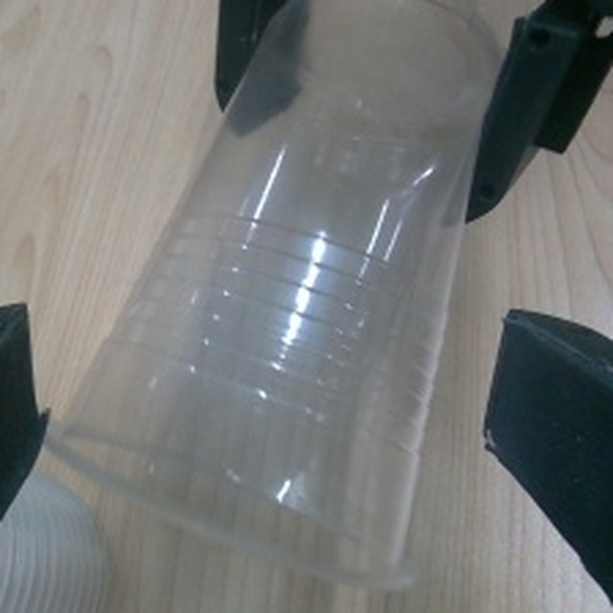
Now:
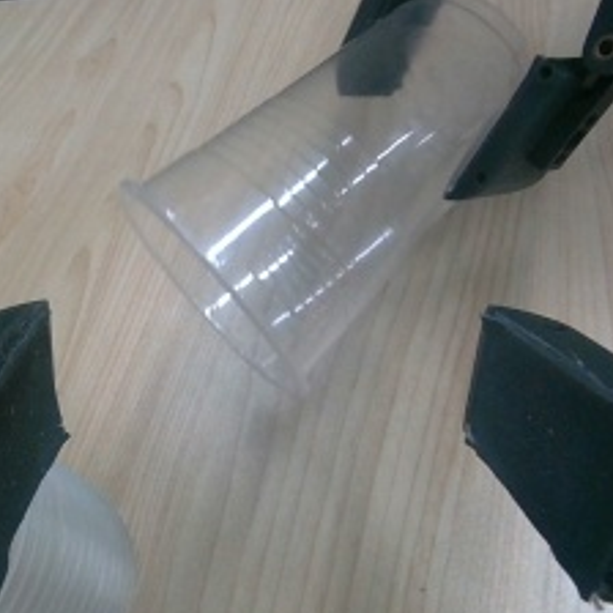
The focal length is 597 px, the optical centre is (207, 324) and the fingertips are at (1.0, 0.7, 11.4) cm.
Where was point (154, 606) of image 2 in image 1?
[128, 591]
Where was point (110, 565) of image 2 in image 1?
[81, 557]
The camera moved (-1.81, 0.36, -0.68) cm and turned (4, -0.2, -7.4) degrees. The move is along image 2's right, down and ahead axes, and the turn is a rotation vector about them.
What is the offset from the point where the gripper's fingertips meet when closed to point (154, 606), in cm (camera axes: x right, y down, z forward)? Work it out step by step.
In image 1: (128, 591)
Lens distortion: small
Corrected for the turn = (128, 591) rotated by (-4, 0.2, 7.4) degrees = (90, 630)
Parallax in x = 90 - 154 = -64 px
Pixels from centre = 90 - 207 = -117 px
Depth = (focal length * move right - pixels from centre * move ahead) / parallax = (597 * (-1.81) - (-117) * (-0.68)) / (-64) = (-1080.57 - 79.56) / (-64) = -1160.13 / (-64) = 18.1 cm
Right of the camera = (x - centre x) * depth / focal length = (154 - 207) * 18.1 / 597 = -1.6 cm
Down from the camera = (y - centre y) * depth / focal length = (606 - 324) * 18.1 / 597 = 8.5 cm
From the fingertips = (right, down, depth) - fingertips = (-1.6, 8.5, 18.1) - (1.0, 0.7, 11.4) = (-2.6, 7.8, 6.7) cm
Is that point where the fingertips would close? no
